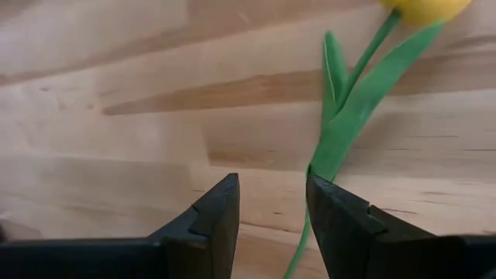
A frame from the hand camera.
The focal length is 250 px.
**If you counted objects on each side of the photo's vertical midline, which side's count, left or right, would include the green stem near (391, 22)?**
Right.

**If you swept your gaze across the photo from one side edge to the other, which edge, left or right, should you start from to reach the green stem near (391, 22) as early as possible?**
Right.

